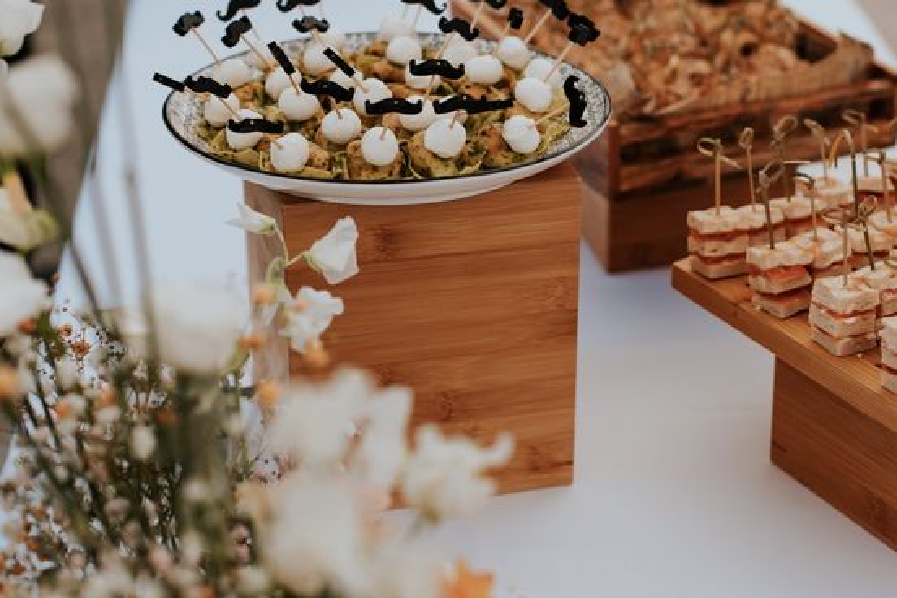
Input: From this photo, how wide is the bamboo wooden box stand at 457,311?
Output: 18 cm
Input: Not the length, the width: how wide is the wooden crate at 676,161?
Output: 26 cm
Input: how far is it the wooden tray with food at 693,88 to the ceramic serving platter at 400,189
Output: 51 cm
